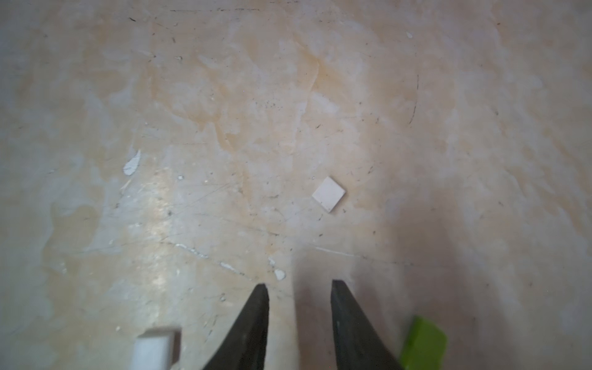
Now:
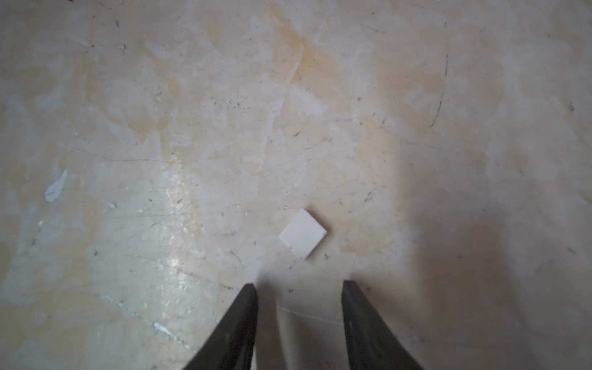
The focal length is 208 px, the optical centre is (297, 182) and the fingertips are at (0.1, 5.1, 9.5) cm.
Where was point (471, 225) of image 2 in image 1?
[439, 188]
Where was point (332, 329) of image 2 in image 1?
[350, 259]
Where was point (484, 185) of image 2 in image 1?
[446, 162]
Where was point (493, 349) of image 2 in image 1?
[456, 267]
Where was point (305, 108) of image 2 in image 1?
[322, 109]
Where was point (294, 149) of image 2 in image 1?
[317, 137]
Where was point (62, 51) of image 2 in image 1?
[129, 59]
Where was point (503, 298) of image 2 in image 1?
[461, 235]
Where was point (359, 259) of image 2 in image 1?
[367, 212]
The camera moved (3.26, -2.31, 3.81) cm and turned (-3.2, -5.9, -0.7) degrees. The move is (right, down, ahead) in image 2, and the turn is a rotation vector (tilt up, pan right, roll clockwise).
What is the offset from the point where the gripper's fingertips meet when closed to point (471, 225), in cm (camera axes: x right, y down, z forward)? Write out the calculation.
Match in image 1: (439, 188)
Lens distortion: small
Without the rotation = (439, 188) rotated by (3.2, 5.9, 0.7) degrees = (473, 178)
Disparity in y = 178 - 225 = -47 px
Pixels from centre = 178 - 182 = -4 px
Depth = (focal length * move down - pixels from centre * move ahead) / disparity = (208 * (-2.31) - (-4) * 3.81) / (-47) = (-480.48 - (-15.24)) / (-47) = -465.24 / (-47) = 9.9 cm
Right of the camera = (x - centre x) * depth / focal length = (471 - 297) * 9.9 / 208 = 8.3 cm
Down from the camera = (y - centre y) * depth / focal length = (225 - 182) * 9.9 / 208 = 2.0 cm
Offset = (right, down, depth) - fingertips = (8.3, 2.0, 9.9) - (0.1, 5.1, 9.5) = (8.2, -3.1, 0.4) cm
Would the fingertips close on that exact spot? no
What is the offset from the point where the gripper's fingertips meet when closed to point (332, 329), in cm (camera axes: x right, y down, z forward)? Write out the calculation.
Match in image 1: (350, 259)
Lens distortion: small
Without the rotation = (350, 259) rotated by (3.2, 5.9, 0.7) degrees = (371, 249)
Disparity in y = 249 - 329 = -80 px
Pixels from centre = 249 - 182 = 67 px
Depth = (focal length * move down - pixels from centre * move ahead) / disparity = (208 * (-2.31) - 67 * 3.81) / (-80) = (-480.48 - 255.27) / (-80) = -735.75 / (-80) = 9.2 cm
Right of the camera ~ 1.5 cm
Down from the camera ~ 6.1 cm
Offset = (right, down, depth) - fingertips = (1.5, 6.1, 9.2) - (0.1, 5.1, 9.5) = (1.4, 1.0, -0.3) cm
Would the fingertips close on that exact spot? yes
